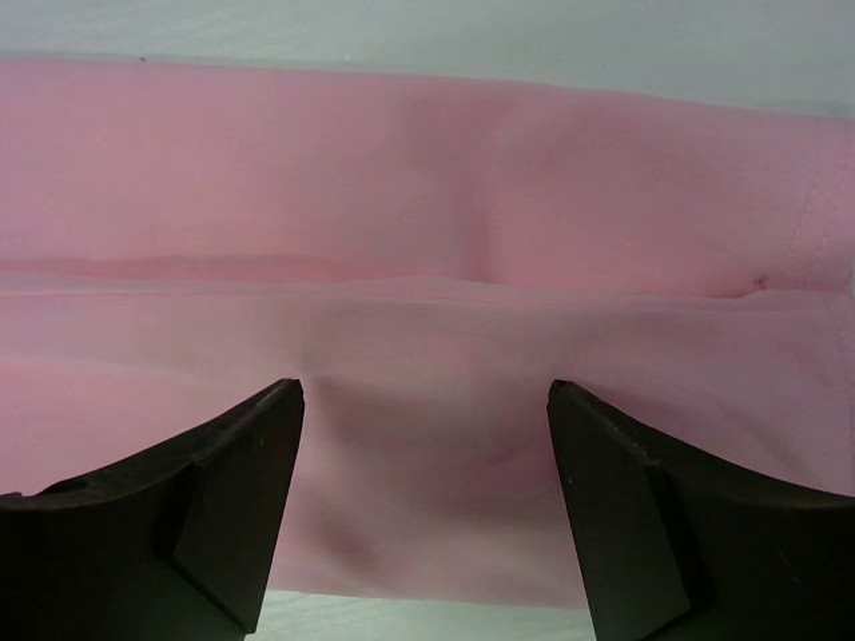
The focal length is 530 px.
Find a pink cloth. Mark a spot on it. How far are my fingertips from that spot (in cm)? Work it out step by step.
Where the fingertips would meet: at (423, 392), depth: about 14.9 cm
Pink cloth: at (422, 247), depth: about 16.6 cm
Forward = object depth - fingertip depth = 16.6 - 14.9 = 1.7 cm
Right of the fingertips: about 0.0 cm
Down from the fingertips: about -4.3 cm
Total distance = sqrt(forward^2 + right^2 + down^2) = sqrt(1.7^2 + 0.0^2 + (-4.3)^2) = 4.6 cm
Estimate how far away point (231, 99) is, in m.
0.166
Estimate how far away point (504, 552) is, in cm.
16.1
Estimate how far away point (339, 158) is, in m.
0.166
